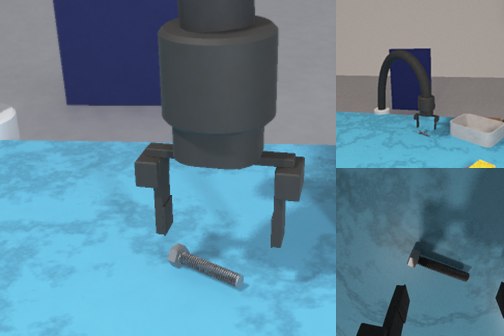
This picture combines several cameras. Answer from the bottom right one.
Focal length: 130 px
Measured from the camera, the farther of pixel [432, 281] and the bolt at [436, 266] is pixel [432, 281].
From the viewpoint of this photo, pixel [353, 190] is 10 centimetres away.
The distance between the lens and pixel [384, 263] is 14 centimetres.
In this image, the depth of pixel [489, 236] is roughly 10 centimetres.
The picture puts pixel [388, 216] at a depth of 11 centimetres.
Going straight from the bolt at [436, 266] to pixel [336, 187] covers 13 centimetres.
The picture puts pixel [354, 299] at a depth of 19 centimetres.
Straight-line distance, pixel [432, 281] to pixel [388, 216]: 8 centimetres.
